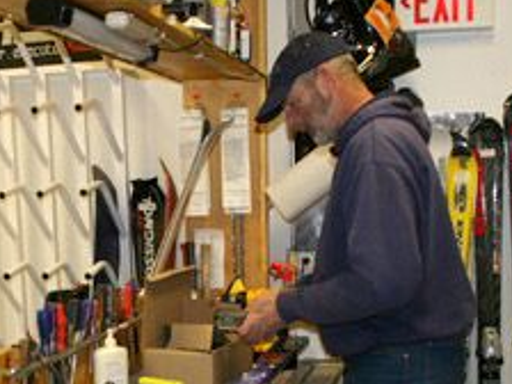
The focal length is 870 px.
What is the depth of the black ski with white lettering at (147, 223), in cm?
297.7
